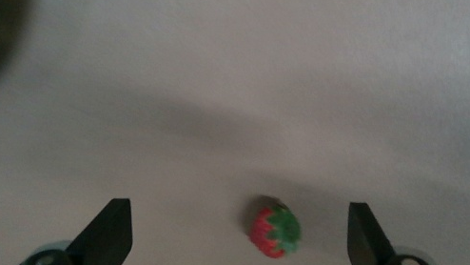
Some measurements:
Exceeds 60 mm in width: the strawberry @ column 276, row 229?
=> no
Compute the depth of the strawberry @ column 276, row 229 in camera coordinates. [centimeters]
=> The camera sees the strawberry @ column 276, row 229 at a depth of 22.7 cm.
